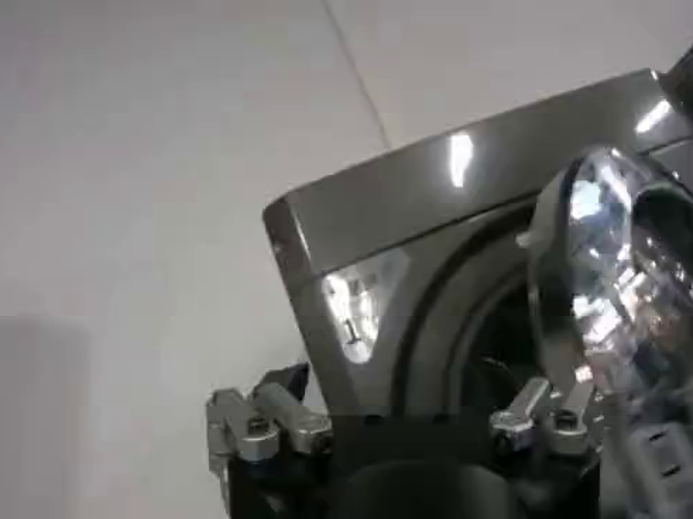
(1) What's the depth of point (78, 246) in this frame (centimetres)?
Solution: about 149.8 centimetres
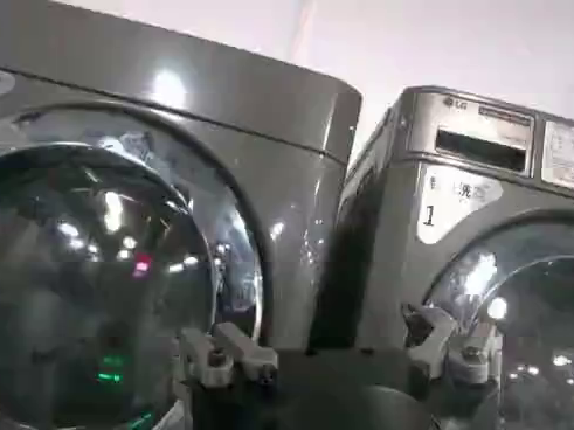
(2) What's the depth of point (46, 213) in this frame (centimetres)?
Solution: about 59.9 centimetres
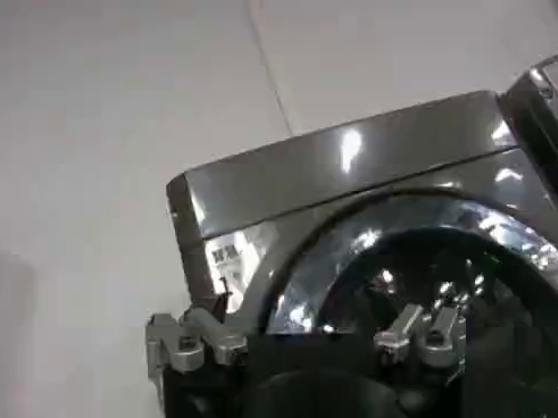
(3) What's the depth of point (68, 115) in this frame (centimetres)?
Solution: about 160.1 centimetres
